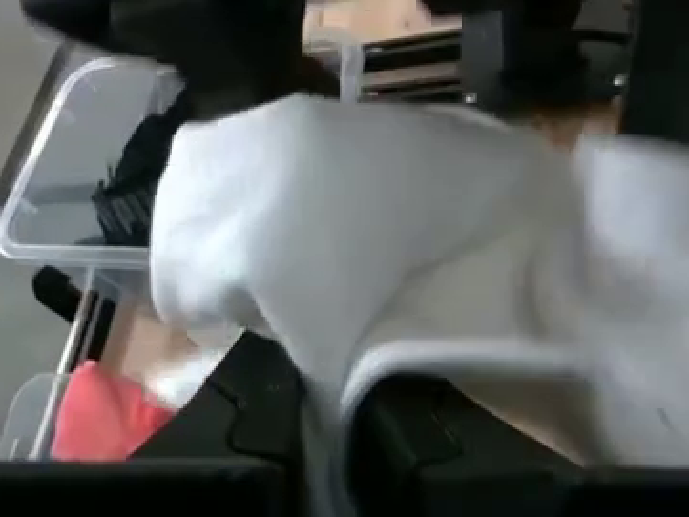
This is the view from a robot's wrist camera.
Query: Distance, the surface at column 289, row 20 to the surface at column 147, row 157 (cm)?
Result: 31.3 centimetres.
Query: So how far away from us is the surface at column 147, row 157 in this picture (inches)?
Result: 16.8 inches.
